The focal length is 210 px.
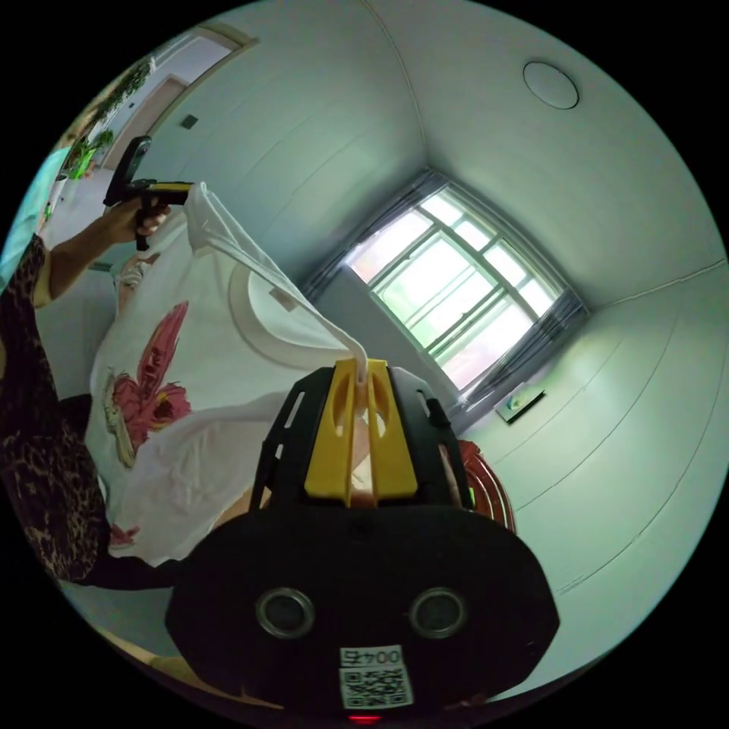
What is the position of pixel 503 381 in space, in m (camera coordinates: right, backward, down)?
(1.637, -2.219, 0.111)

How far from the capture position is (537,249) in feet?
6.62

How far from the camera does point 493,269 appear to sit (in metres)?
2.35

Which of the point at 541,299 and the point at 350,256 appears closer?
the point at 541,299

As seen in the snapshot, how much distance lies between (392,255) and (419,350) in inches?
58.92

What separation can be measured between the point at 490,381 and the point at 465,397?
0.36 m

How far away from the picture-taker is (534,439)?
4.017ft

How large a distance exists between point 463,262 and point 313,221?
82.80 inches

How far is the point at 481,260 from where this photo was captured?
240.4 cm

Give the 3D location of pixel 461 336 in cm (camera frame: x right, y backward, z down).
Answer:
(124.1, -259.6, -47.4)

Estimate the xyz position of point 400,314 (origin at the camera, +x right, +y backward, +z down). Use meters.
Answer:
(0.481, -2.921, -0.815)

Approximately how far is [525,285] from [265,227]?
334.3cm

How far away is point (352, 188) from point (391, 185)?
68.9cm

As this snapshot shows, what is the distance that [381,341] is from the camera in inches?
111.69

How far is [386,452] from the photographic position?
71 mm

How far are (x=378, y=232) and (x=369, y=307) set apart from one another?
122.0cm

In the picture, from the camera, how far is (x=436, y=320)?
8.968 feet

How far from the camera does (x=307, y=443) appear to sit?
0.07m

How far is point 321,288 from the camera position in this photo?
10.046ft

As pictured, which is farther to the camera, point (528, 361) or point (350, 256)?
point (350, 256)
